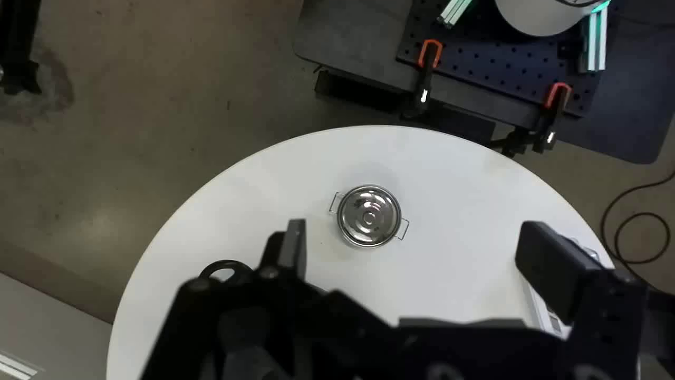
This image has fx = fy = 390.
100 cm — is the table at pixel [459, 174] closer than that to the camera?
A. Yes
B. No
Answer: A
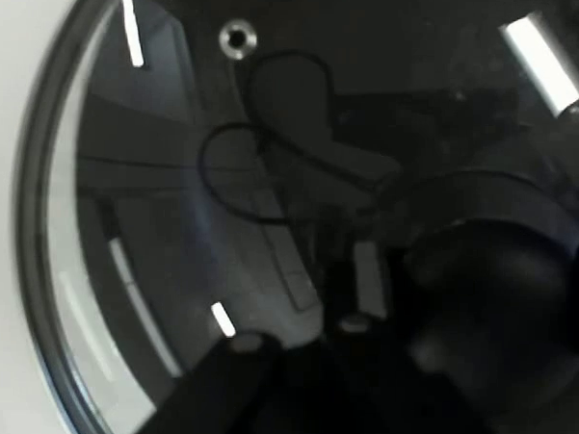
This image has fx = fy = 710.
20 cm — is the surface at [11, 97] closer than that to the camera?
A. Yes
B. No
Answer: B
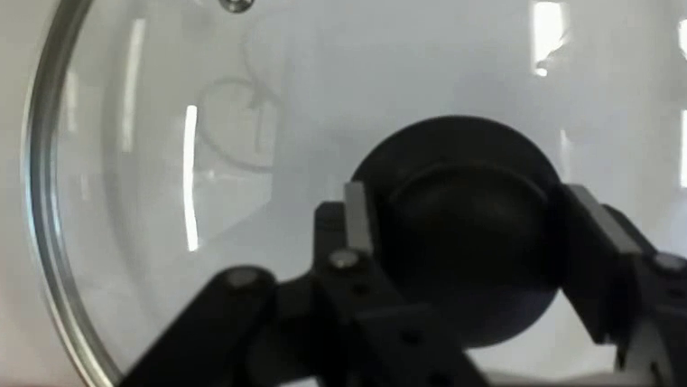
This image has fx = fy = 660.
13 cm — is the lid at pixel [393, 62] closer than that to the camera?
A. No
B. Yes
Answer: A
